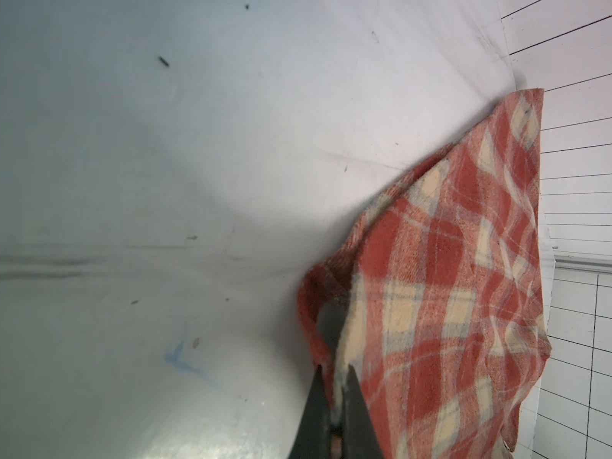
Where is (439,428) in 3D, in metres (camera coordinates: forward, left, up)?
(0.202, -0.110, -0.153)

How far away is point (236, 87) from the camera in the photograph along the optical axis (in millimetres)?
100

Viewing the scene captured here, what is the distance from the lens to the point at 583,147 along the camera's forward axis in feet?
1.297

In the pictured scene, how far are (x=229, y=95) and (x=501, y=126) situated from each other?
12.48 inches

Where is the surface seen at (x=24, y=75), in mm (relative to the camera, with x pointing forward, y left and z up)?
(69, 67, 35)

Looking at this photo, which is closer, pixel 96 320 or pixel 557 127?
pixel 96 320

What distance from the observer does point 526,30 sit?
30.8 cm

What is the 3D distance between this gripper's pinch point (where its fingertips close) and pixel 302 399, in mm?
44

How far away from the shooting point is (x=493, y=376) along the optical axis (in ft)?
0.936

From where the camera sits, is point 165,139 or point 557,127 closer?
point 165,139

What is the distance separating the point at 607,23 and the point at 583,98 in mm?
99

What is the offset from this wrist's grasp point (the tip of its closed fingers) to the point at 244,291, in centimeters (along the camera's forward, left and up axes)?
(1.2, 3.3, 2.7)

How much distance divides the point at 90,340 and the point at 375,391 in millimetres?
134

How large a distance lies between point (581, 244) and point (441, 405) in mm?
716

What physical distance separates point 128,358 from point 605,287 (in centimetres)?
102.8

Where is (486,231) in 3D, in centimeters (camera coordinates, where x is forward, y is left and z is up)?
(24.3, -18.1, -0.2)

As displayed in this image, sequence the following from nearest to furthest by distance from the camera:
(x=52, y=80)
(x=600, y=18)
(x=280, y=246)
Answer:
(x=52, y=80) → (x=280, y=246) → (x=600, y=18)

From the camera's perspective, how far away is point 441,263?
7.59 inches

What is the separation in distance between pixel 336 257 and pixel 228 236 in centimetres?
5.4

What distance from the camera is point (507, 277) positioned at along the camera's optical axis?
30.8cm

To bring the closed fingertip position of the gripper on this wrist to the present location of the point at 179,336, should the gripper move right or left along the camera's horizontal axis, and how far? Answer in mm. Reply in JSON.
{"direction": "left", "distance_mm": 52}

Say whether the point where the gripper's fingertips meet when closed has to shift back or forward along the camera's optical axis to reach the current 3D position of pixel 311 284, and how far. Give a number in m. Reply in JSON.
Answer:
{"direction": "forward", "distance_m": 0.030}

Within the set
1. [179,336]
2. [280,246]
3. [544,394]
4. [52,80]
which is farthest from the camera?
[544,394]

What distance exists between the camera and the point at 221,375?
10.2 centimetres

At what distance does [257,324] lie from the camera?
110 millimetres

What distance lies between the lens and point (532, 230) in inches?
14.07

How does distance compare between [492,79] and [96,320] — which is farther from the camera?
[492,79]
